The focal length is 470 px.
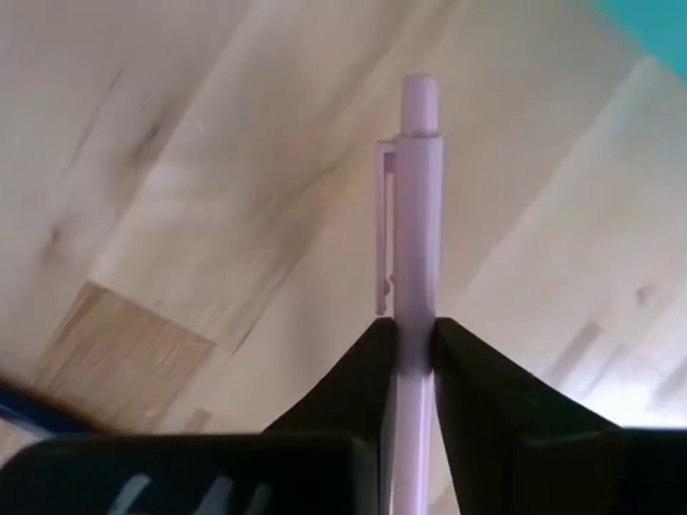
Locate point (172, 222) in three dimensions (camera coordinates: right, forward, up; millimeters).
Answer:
(-45, 126, 9)

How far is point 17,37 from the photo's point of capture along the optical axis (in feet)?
0.359

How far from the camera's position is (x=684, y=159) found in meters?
0.138

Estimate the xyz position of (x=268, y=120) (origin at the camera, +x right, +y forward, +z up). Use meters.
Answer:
(-0.019, 0.121, 0.035)

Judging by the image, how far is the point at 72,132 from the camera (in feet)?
0.383

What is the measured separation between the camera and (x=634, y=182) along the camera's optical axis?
0.453 feet

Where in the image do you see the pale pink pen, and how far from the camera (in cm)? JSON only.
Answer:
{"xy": [412, 186], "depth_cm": 10.2}

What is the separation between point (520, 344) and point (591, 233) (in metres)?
0.043

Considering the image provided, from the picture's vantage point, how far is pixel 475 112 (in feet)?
0.413

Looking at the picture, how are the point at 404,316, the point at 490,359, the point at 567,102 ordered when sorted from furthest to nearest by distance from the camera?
the point at 567,102, the point at 404,316, the point at 490,359

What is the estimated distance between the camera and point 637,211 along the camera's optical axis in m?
0.141

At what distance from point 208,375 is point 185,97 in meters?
0.078

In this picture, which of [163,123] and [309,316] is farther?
[309,316]

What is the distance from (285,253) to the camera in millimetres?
132

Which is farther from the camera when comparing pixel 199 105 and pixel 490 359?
pixel 199 105

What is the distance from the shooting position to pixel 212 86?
11.7cm

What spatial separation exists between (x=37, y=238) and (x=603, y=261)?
0.540ft

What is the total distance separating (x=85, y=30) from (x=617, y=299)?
0.171 meters
